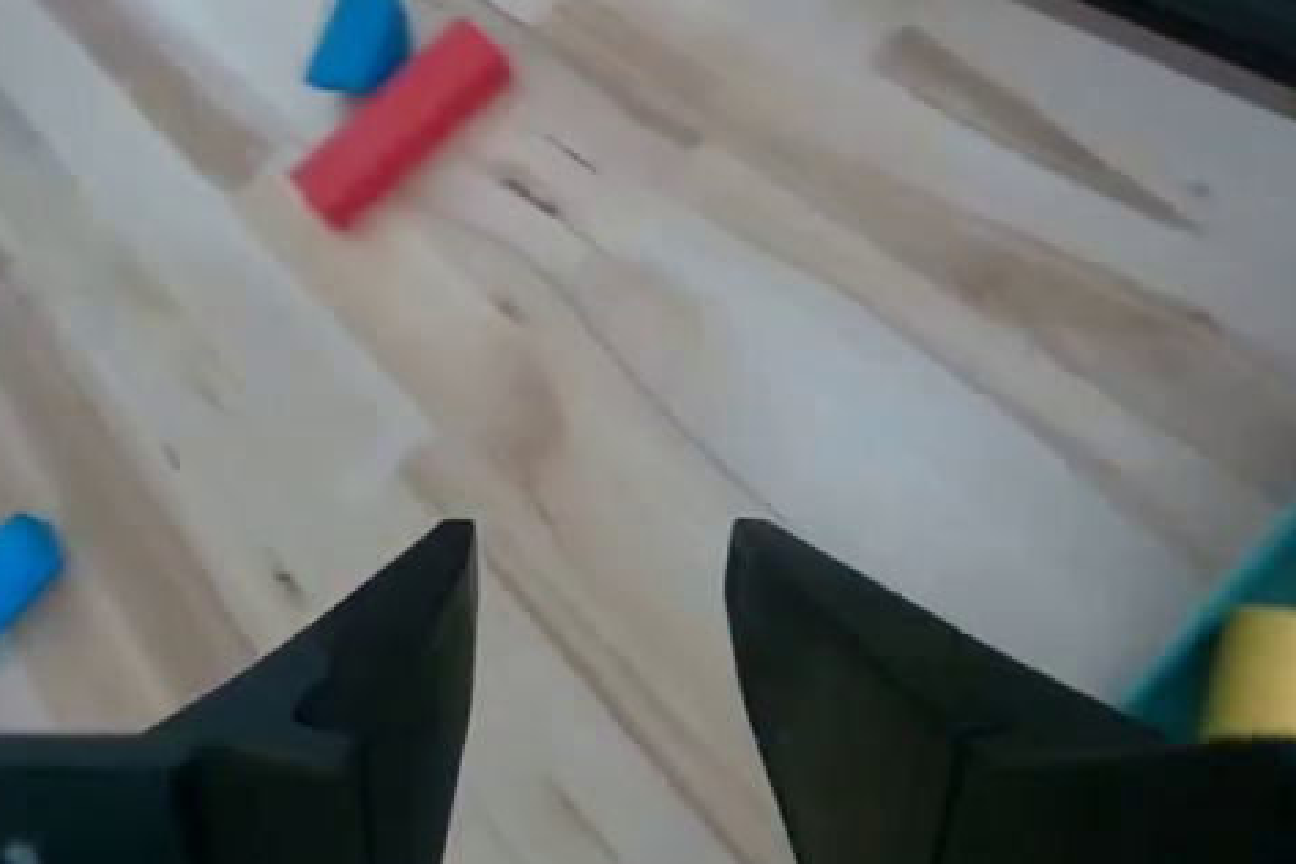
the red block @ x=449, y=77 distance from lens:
12.9 in
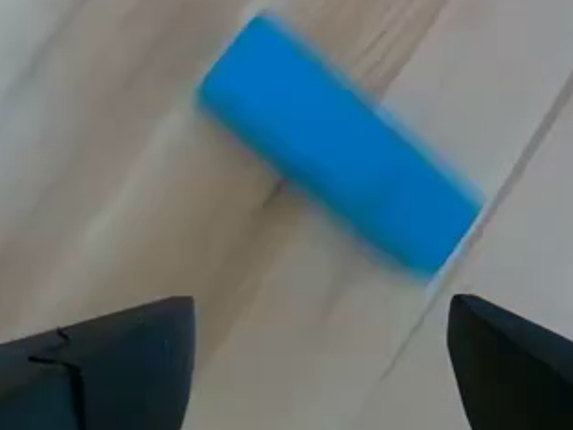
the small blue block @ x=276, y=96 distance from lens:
5.6 in
